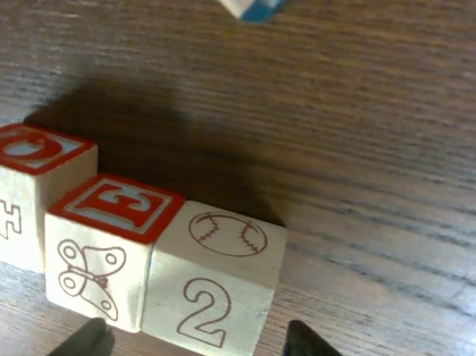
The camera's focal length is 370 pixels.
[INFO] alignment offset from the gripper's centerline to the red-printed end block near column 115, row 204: left 21 millimetres / up 29 millimetres
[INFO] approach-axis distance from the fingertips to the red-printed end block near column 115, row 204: 19 millimetres
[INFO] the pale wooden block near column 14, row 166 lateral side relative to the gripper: left
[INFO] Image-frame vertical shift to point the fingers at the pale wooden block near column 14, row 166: up
